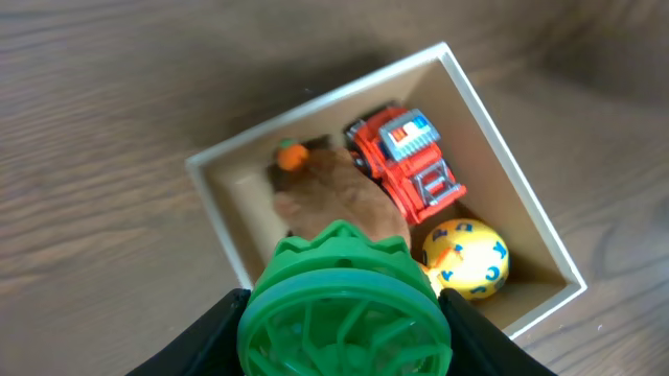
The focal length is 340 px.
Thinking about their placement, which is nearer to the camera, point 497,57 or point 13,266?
point 13,266

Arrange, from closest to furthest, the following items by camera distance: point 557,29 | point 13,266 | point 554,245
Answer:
1. point 554,245
2. point 13,266
3. point 557,29

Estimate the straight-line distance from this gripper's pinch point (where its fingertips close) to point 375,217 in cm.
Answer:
12.3

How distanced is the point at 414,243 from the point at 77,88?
1.050 ft

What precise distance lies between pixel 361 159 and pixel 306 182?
0.213ft

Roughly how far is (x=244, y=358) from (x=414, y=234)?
23.0cm

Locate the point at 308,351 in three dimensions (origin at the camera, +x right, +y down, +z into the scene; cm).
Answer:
(-0.6, 3.7, 7.7)

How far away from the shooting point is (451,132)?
0.828ft

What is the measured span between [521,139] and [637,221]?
0.145 m

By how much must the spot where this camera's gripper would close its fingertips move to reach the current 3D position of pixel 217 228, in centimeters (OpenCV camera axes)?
(-6.6, -1.1, 9.6)

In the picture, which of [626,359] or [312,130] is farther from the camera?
[626,359]

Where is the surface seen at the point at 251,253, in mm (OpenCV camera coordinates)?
(-60, 46, 238)

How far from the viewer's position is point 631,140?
352mm

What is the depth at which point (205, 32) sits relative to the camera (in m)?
0.312

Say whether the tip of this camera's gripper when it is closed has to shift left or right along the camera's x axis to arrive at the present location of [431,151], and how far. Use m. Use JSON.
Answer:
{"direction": "right", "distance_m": 0.069}

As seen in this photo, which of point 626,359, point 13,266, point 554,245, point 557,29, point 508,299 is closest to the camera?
point 554,245

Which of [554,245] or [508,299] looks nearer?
[554,245]

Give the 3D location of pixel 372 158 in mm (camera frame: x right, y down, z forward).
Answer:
(28, -23, 264)

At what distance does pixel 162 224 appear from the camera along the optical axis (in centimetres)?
28.4

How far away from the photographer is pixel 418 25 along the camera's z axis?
34.1cm

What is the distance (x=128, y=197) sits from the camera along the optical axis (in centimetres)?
28.4

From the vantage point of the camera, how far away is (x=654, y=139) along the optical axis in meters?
0.355

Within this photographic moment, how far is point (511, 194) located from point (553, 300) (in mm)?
70

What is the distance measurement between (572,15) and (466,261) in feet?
1.041

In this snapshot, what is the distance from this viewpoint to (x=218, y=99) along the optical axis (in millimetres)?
305

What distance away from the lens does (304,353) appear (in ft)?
0.257

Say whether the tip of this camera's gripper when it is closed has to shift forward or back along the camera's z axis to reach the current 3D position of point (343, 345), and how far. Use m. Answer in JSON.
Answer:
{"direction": "back", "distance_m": 0.018}
